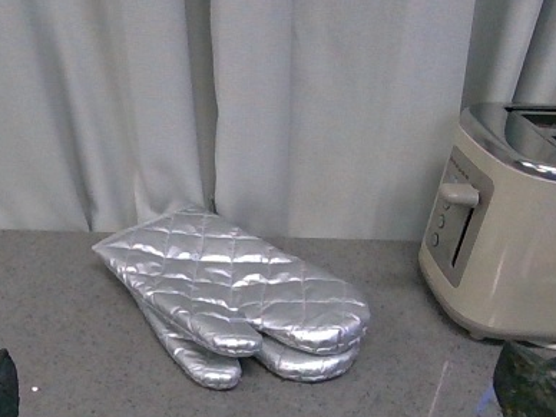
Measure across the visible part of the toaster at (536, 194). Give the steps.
Actual span ≈ 22.6 cm
Endpoints: (536, 106), (536, 341)
Span in pixels = 341 - 106 = 235 px
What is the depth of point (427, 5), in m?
0.543
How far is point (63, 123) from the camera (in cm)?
63.4
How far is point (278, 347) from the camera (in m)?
0.492
